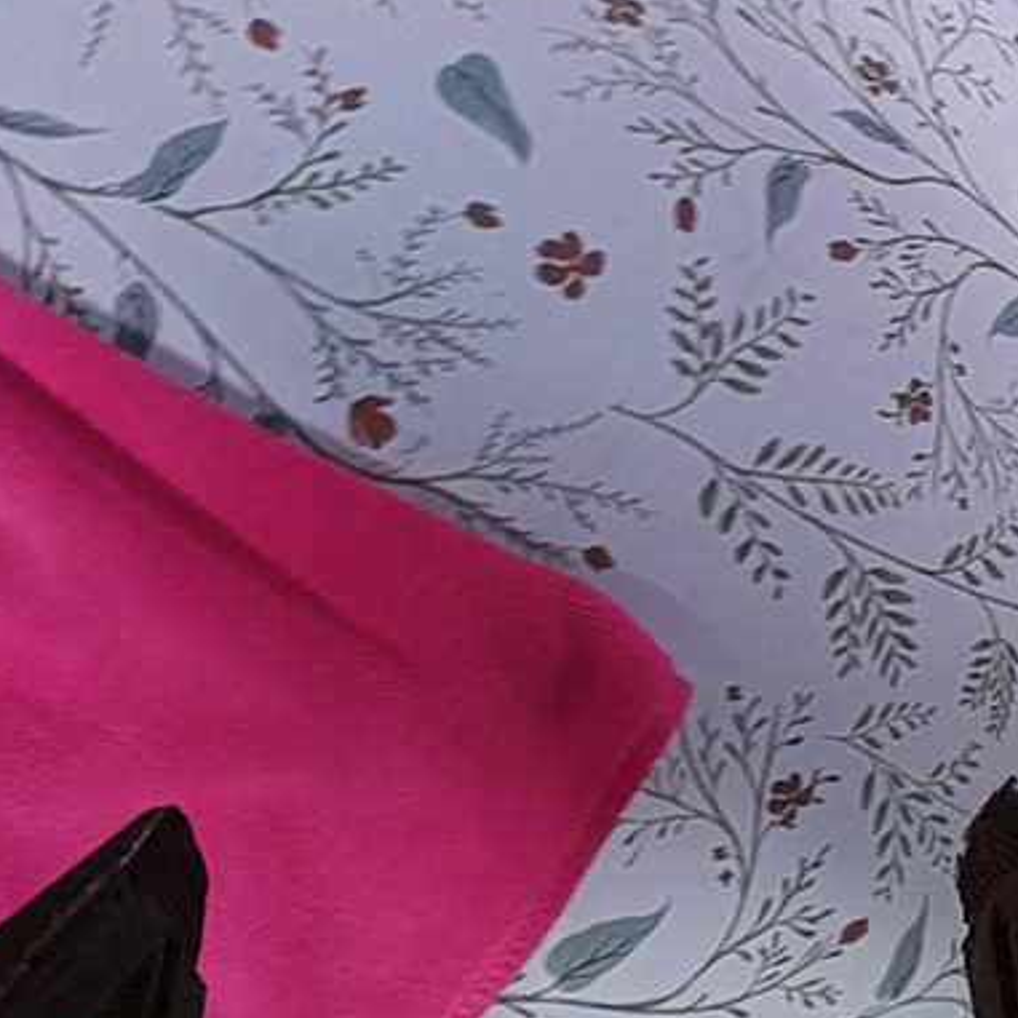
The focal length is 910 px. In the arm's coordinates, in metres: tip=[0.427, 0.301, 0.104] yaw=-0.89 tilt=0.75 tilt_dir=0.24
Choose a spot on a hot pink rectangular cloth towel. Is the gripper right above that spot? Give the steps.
Hot pink rectangular cloth towel: at (38, 602)
Where the gripper would land: (422, 750)
Gap right in the picture ≈ -0.078 m
Gap up in the picture ≈ 0.028 m
Picture right, in the arm's axes = (cos(yaw), sin(yaw)) = (cos(-0.89), sin(-0.89)) = (0.629, -0.777)
Picture up, in the arm's axes = (-sin(yaw), cos(yaw)) = (0.777, 0.629)
Move = gap right * picture right + gap up * picture up = -0.078 * (0.629, -0.777) + 0.028 * (0.777, 0.629) = (-0.027, 0.078) m
Target = tip + move = (0.427, 0.301) + (-0.027, 0.078) = (0.400, 0.379) m
Length of the move = sqrt((-0.027)^2 + 0.078^2) = 0.083 m
Lined up (within 0.02 m)? 0.083 >= 0.02, so no
